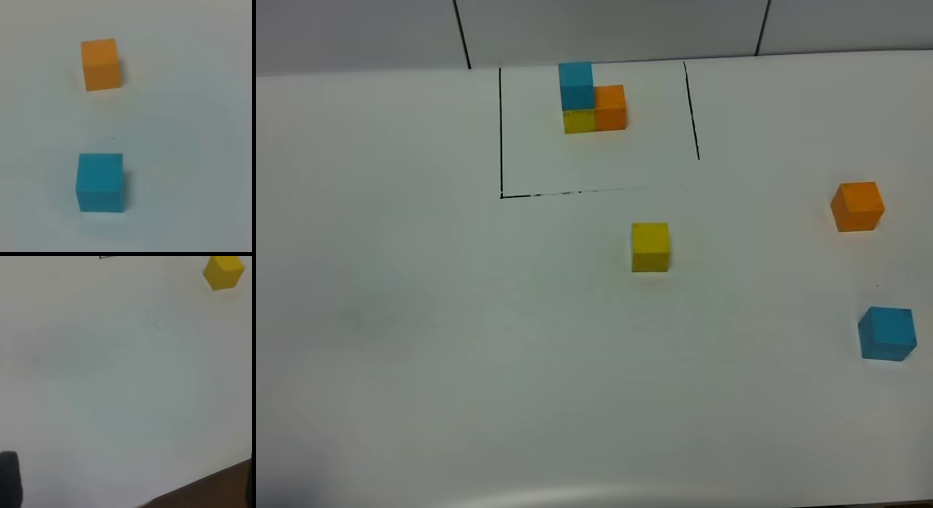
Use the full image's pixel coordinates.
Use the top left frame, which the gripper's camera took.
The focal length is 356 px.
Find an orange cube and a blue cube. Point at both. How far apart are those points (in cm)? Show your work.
Orange cube: at (100, 65), depth ≈ 46.4 cm
Blue cube: at (100, 182), depth ≈ 35.9 cm
Gap in the image plane ≈ 14.0 cm
Depth gap = 46.4 - 35.9 = 10.5 cm
Distance = √(gap in the image plane² + depth gap²) = √(14.0² + 10.5²) = 17.5 cm
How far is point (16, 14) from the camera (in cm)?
61.1
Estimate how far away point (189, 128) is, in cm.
44.5
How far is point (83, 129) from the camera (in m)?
0.45
